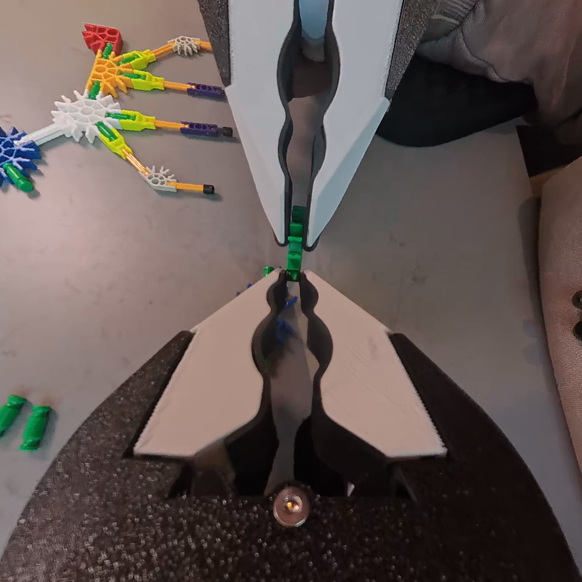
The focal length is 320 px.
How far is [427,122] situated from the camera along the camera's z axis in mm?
228

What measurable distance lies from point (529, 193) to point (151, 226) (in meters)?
0.264

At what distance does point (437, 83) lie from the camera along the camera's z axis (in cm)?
23.8

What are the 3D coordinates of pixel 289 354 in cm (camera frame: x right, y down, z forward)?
(0.0, 3.4, 16.2)

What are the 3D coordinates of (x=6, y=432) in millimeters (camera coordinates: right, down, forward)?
(-119, 60, 132)

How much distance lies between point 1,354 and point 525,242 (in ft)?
1.008

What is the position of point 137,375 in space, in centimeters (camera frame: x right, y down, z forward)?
(-3.9, 2.2, 8.1)

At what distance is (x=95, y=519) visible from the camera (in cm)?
5.2

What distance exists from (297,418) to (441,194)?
7.07 inches

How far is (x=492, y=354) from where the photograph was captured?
0.178m

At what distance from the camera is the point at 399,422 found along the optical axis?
0.068 m

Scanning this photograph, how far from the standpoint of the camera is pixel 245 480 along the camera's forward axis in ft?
0.446

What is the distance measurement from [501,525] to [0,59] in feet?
1.088

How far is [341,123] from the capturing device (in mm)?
127

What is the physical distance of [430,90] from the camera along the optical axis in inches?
9.20

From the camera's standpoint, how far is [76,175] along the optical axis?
7.39 inches
